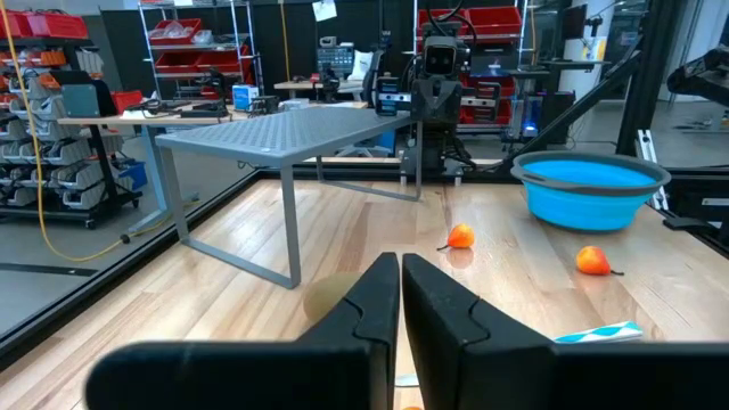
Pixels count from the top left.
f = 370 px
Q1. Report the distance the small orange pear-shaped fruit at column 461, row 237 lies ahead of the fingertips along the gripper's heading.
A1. Close to 34.7 centimetres.

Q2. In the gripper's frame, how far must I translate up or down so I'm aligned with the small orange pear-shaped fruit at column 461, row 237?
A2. Move 14.6 centimetres down.

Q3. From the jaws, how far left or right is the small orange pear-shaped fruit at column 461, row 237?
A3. About 11.3 centimetres to the right.

